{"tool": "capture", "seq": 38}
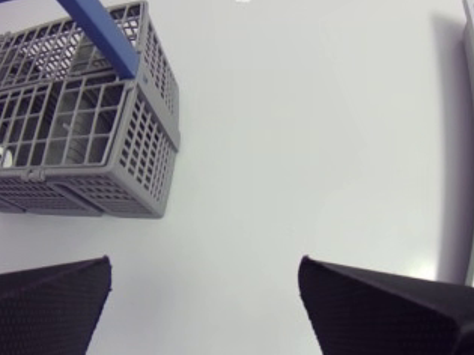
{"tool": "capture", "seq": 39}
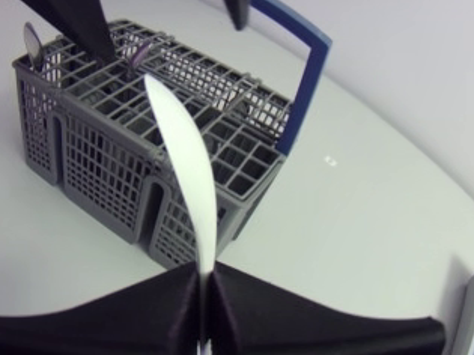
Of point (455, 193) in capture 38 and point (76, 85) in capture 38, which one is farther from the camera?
Point (455, 193) in capture 38.
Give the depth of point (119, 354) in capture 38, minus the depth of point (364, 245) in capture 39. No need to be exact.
-13 cm.
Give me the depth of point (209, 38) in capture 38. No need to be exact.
37 cm.
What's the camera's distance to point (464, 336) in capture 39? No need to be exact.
30 cm.
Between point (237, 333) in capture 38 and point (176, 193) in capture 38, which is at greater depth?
Point (176, 193) in capture 38.
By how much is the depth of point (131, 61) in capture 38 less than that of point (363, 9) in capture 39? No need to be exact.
39 cm.
